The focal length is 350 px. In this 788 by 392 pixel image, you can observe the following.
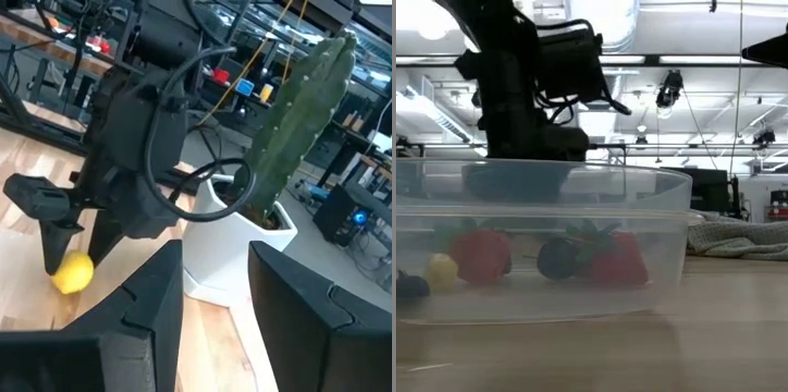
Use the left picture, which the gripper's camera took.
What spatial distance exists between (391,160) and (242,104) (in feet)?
6.24

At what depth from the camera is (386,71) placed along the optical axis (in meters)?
4.84

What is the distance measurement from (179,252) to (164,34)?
24.0cm

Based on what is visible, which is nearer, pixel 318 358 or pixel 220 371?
pixel 318 358

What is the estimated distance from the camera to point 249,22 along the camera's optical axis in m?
4.33

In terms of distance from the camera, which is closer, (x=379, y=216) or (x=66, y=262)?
(x=66, y=262)

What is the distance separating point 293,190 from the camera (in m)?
4.50

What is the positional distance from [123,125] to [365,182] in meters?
3.83

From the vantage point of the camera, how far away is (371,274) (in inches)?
130.20

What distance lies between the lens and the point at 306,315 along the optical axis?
70mm

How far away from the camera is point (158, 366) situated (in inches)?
2.31

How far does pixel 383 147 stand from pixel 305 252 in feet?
6.40

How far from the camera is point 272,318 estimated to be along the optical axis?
8.8 cm

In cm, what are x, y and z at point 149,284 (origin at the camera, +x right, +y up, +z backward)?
(-1.0, -1.8, -7.4)

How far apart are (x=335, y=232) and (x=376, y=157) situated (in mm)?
948

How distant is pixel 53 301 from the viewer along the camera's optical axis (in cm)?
36.9

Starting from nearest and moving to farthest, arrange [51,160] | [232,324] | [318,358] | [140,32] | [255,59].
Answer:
1. [318,358]
2. [140,32]
3. [232,324]
4. [51,160]
5. [255,59]

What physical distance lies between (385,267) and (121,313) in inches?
154.97

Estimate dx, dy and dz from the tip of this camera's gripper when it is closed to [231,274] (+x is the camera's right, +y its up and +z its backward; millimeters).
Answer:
(37, -83, -355)

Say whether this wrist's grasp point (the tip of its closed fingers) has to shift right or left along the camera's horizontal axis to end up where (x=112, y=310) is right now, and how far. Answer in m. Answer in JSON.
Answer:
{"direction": "left", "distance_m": 0.024}

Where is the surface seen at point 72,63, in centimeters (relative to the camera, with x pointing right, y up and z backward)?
(-55.9, 59.8, -158.9)

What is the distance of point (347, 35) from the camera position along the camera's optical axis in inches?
14.37

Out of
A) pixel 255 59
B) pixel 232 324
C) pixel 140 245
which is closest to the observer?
pixel 232 324

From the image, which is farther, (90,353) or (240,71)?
(240,71)

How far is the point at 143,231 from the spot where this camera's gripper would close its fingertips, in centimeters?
23.9

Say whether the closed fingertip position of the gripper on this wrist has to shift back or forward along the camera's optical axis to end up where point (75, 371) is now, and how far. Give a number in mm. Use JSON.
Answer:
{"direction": "back", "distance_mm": 74}

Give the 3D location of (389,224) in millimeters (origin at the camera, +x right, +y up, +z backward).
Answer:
(1825, -262, -3366)
